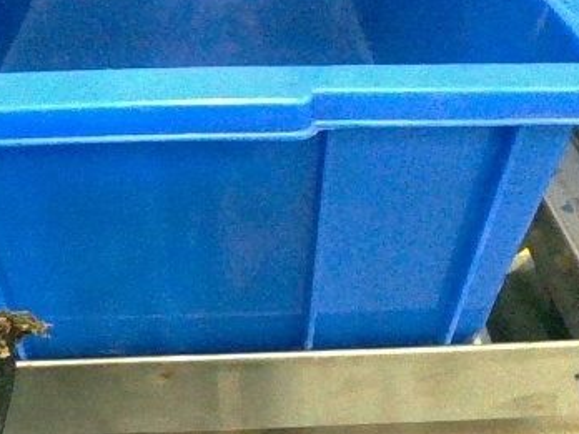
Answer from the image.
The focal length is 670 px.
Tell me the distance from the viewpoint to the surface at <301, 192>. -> Close to 9.7 inches.
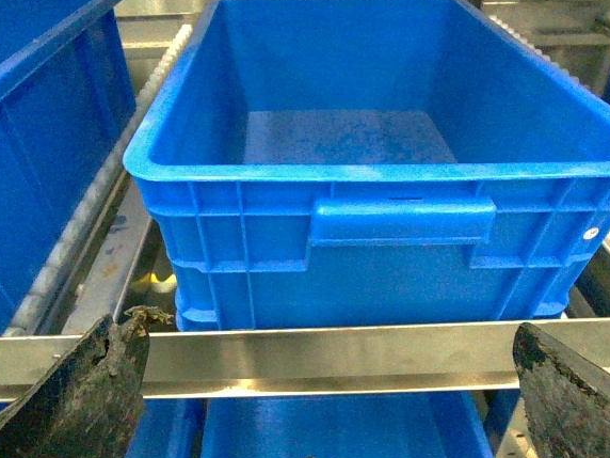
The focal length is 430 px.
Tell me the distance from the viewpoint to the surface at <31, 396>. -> Close to 2.8 inches.
